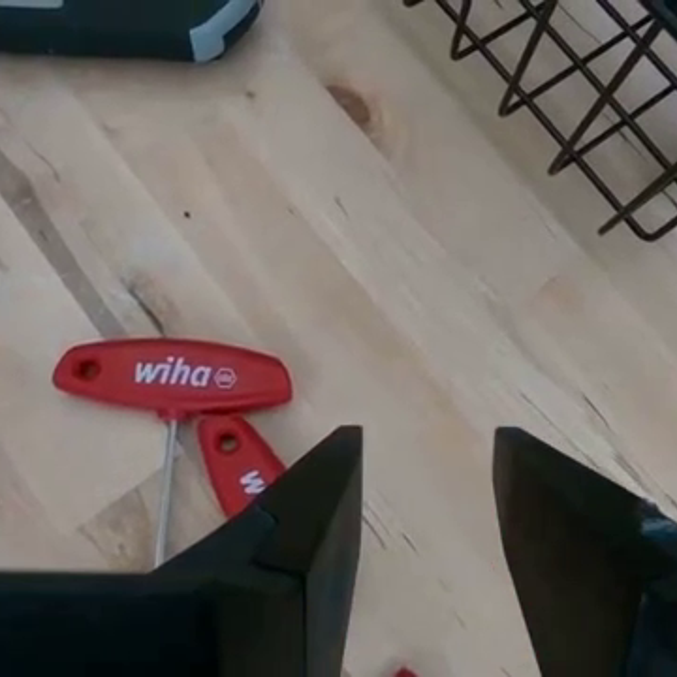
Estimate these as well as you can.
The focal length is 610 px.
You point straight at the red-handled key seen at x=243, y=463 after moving 2.1 in to the left and 2.0 in down.
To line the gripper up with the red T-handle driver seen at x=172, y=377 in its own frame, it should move 3.0 in to the left and 1.0 in down.
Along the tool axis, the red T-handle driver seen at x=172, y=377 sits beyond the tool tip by 3.5 in.
